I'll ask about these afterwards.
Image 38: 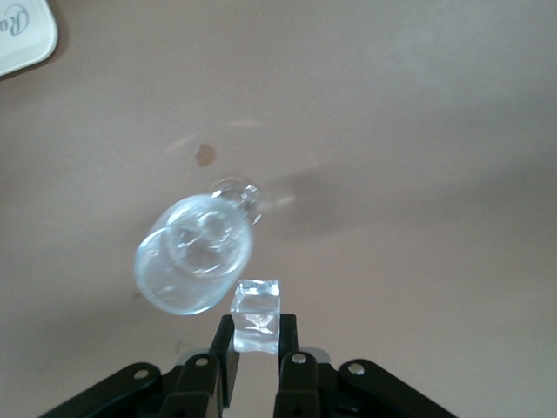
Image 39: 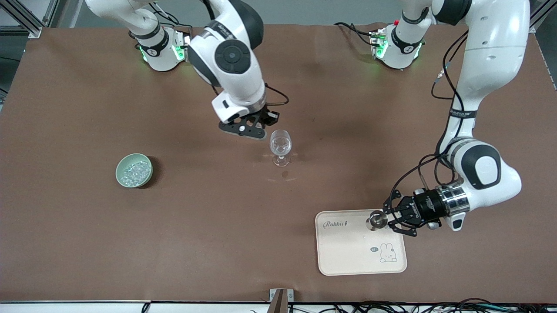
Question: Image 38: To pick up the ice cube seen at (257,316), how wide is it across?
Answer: I'd put it at 21 millimetres.

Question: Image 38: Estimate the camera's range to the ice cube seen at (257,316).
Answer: Depth: 151 millimetres.

